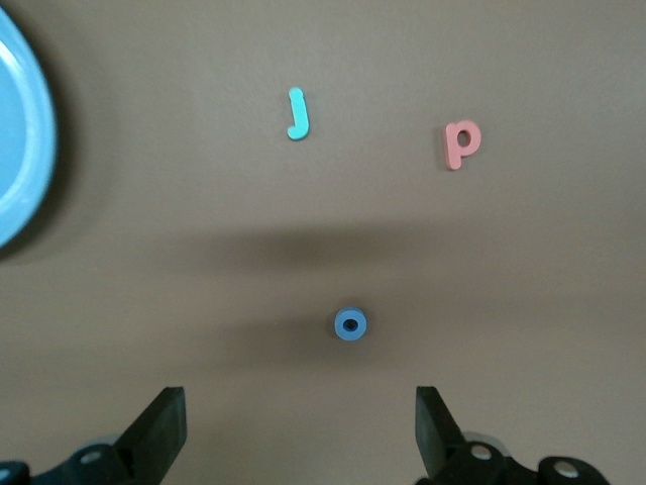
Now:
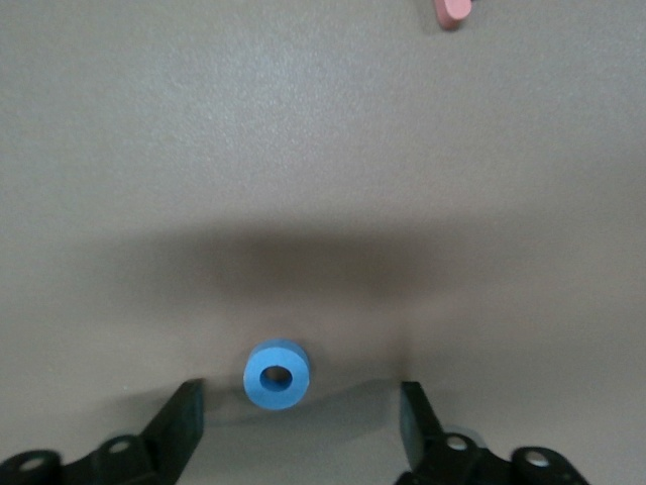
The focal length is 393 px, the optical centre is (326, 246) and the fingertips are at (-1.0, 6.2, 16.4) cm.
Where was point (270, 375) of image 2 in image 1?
[346, 323]
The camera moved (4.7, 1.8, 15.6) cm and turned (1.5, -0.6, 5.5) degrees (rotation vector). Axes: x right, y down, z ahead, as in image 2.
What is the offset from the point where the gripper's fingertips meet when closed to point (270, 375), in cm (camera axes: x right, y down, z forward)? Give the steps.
In image 1: (346, 323)
Lens distortion: small
Corrected for the turn = (346, 323) rotated by (-1.5, 0.6, -5.5) degrees = (358, 331)
Shift in x = 358 − 270 = 88 px
Pixels from centre = 358 − 326 = 32 px
Depth = (focal length × move right − pixels from centre × move ahead) / shift = (393 × 4.7 − 32 × 15.6) / 88 = (1847.1 − 499.2) / 88 = 1347.9 / 88 = 15.3 cm
Right of the camera = (x − centre x) × depth / focal length = (270 − 326) × 15.3 / 393 = -2.2 cm
Down from the camera = (y − centre y) × depth / focal length = (375 − 246) × 15.3 / 393 = 5.0 cm
Offset = (right, down, depth) − fingertips = (-2.2, 5.0, 15.3) − (-1.0, 6.2, 16.4) = (-1.2, -1.2, -1.1) cm
Would the fingertips close on that exact spot? maybe
